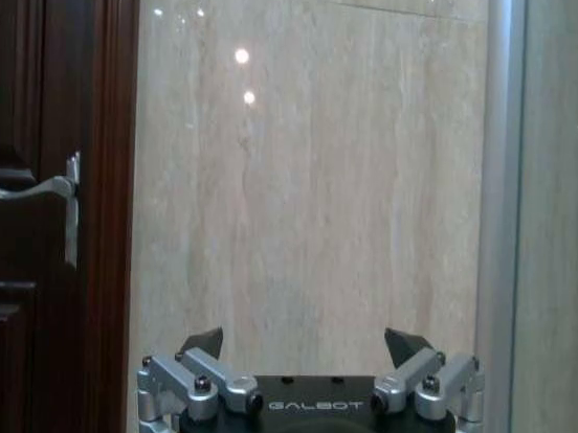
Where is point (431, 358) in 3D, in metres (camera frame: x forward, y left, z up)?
(0.139, -0.060, -0.044)

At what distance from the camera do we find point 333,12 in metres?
0.485

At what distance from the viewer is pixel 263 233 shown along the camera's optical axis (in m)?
0.469

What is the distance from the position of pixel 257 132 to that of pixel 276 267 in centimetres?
14.4

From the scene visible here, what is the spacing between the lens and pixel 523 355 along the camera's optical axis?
0.466 m

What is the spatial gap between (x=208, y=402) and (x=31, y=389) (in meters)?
0.589

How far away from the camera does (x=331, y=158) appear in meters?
0.480

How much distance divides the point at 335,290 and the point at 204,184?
214mm

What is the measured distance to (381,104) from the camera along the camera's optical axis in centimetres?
48.9

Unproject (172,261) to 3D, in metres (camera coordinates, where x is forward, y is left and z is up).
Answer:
(0.458, 0.159, -0.047)

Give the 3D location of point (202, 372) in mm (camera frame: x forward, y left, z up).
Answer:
(131, 34, -46)

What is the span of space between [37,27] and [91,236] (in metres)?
0.308

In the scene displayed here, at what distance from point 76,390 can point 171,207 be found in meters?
0.220

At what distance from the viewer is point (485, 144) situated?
498 millimetres

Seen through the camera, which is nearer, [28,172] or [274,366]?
[274,366]

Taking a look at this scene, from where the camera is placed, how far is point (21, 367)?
1.736ft

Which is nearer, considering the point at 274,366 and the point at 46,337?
the point at 274,366

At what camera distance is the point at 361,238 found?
48.2cm

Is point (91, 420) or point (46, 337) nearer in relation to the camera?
point (91, 420)

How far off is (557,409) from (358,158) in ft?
1.359

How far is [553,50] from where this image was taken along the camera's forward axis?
1.593ft
